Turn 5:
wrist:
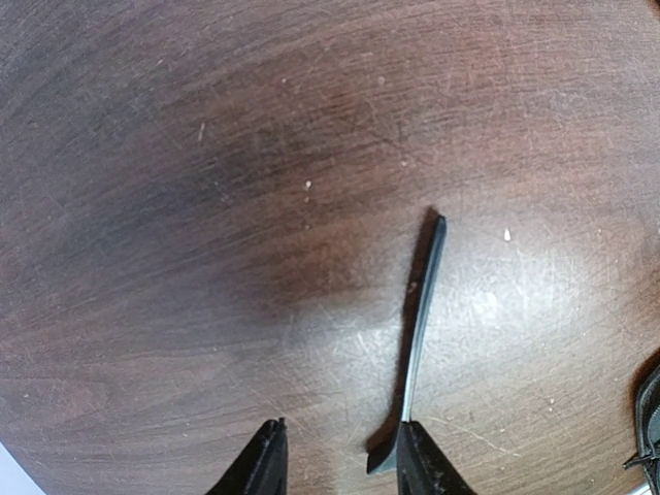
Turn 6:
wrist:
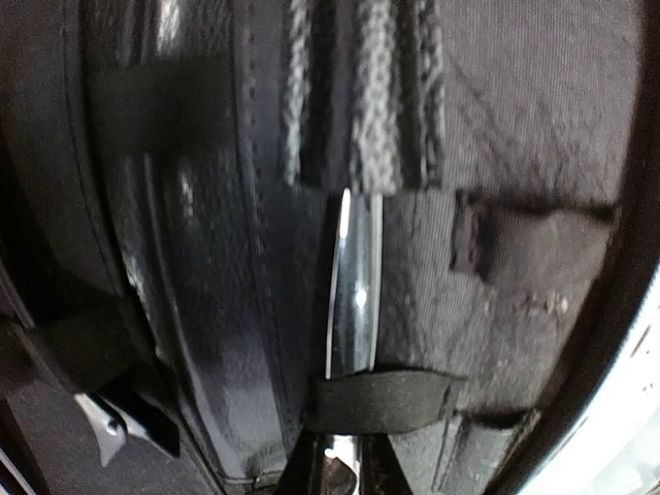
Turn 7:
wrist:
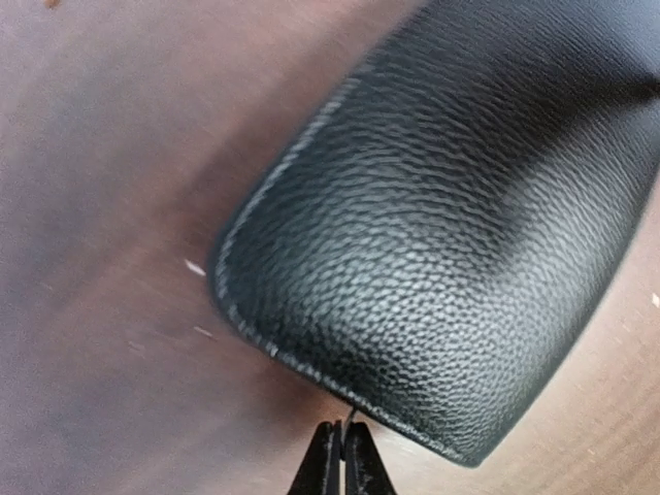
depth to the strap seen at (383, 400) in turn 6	9 centimeters.
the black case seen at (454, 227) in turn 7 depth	9 centimeters.
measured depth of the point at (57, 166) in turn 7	10 centimeters.
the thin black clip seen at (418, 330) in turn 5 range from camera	12 centimeters.
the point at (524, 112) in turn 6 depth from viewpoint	6 centimeters.
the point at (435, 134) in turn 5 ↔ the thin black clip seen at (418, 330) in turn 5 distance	7 centimeters.
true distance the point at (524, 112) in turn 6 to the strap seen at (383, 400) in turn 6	8 centimeters.
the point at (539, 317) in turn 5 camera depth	12 centimeters.
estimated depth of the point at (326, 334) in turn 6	8 centimeters.
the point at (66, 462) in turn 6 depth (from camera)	10 centimeters.
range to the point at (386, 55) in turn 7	10 centimeters.
